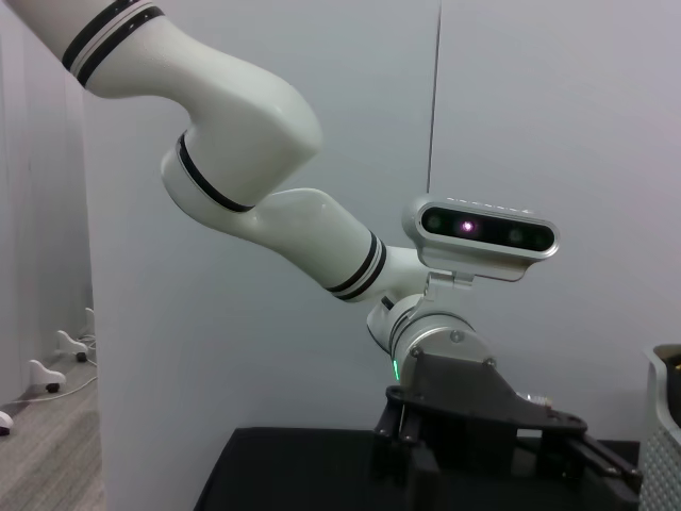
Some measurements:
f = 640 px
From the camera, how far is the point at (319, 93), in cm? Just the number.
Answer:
73.4
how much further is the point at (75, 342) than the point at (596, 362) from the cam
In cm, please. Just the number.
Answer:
194.5
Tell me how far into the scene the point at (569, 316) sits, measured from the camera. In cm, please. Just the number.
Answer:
79.2
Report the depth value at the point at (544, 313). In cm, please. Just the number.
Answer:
79.1
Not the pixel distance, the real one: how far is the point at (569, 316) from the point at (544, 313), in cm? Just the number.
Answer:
3.1
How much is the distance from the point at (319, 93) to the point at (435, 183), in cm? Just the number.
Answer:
17.0
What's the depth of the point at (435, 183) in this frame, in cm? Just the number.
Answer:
75.8
